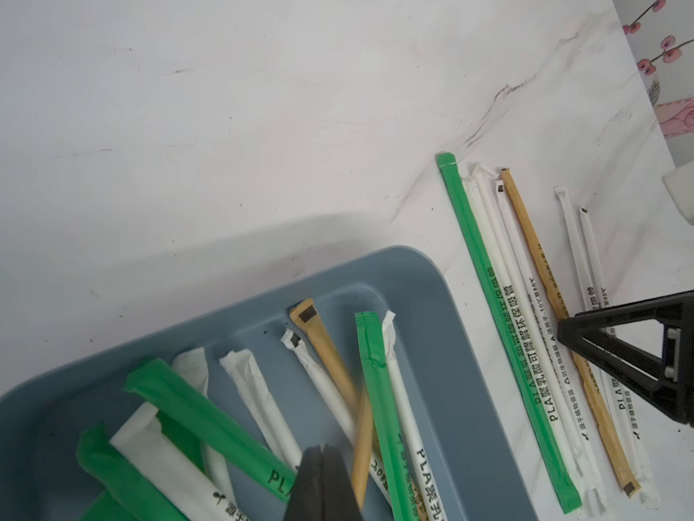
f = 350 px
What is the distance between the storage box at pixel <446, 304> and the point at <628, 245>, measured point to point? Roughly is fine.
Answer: Approximately 298 millimeters
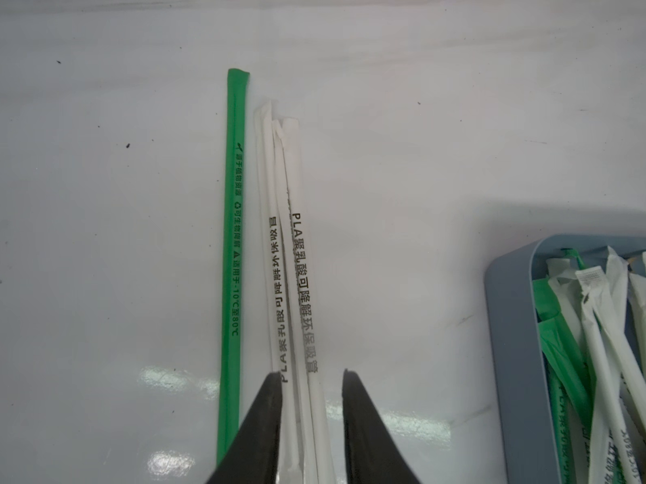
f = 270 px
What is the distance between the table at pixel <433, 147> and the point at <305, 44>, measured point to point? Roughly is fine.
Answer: Approximately 123 millimeters
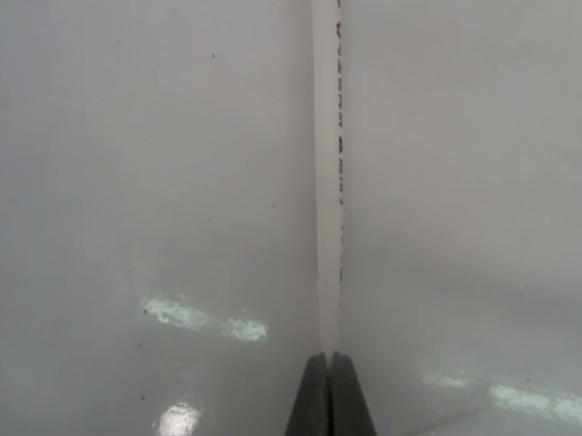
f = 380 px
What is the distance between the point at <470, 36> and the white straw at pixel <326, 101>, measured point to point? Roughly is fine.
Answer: Approximately 45 millimeters
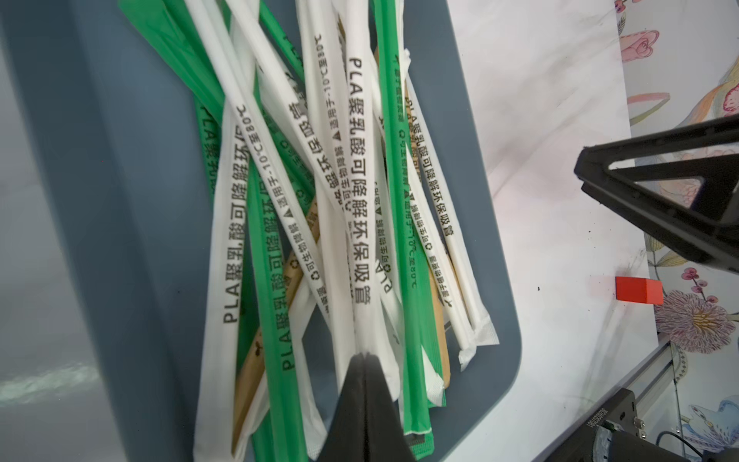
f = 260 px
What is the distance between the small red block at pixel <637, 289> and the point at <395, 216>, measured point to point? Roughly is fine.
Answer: Approximately 404 millimeters
